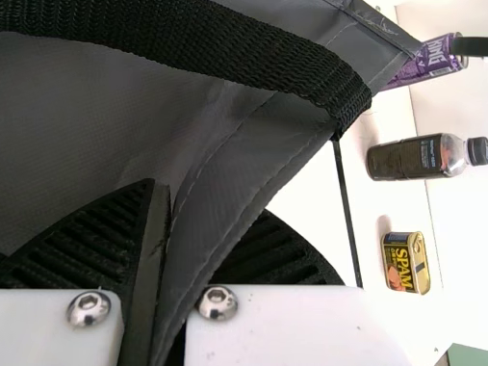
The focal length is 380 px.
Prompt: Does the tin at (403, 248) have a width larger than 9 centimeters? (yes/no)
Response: no

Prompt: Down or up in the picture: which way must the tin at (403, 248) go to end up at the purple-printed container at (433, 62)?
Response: up

